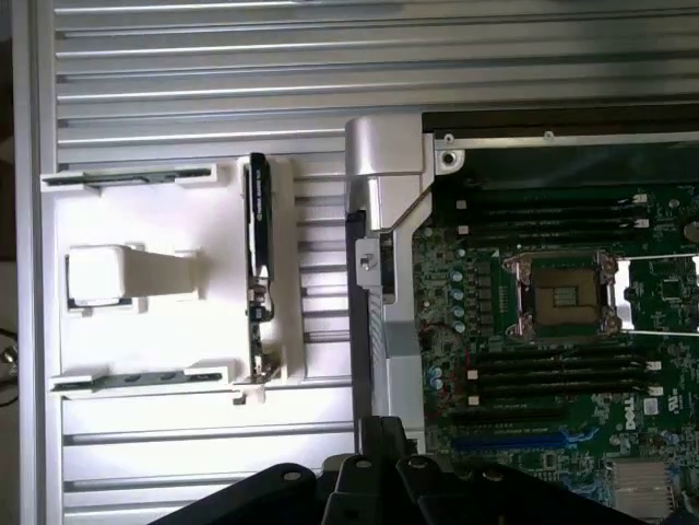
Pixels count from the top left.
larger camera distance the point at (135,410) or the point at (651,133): point at (135,410)
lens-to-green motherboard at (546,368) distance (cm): 36
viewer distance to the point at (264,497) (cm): 9
